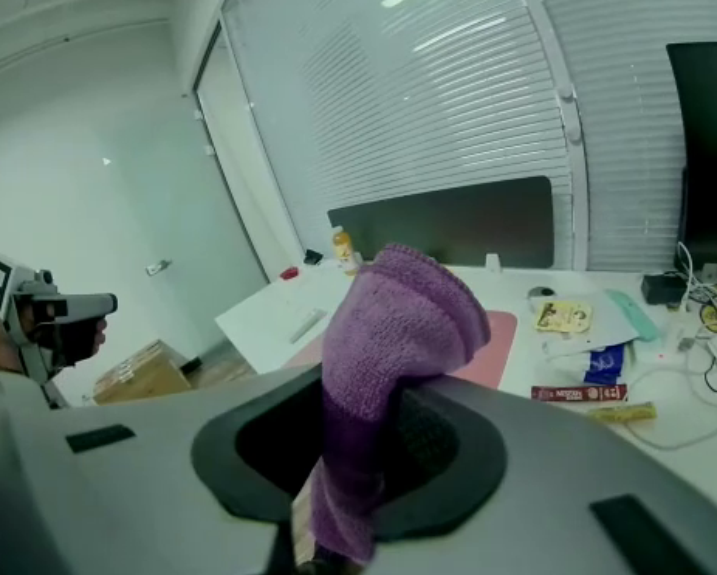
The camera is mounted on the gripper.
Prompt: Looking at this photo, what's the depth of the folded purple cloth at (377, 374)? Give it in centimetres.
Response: 8.9 cm

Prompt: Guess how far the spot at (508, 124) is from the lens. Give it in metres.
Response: 0.406 m

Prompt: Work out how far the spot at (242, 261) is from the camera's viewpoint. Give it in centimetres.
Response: 200.5 cm

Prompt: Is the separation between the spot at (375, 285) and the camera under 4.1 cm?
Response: Nope

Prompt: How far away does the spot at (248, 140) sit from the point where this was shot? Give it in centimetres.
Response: 134.6 cm

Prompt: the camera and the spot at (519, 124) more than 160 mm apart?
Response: Yep

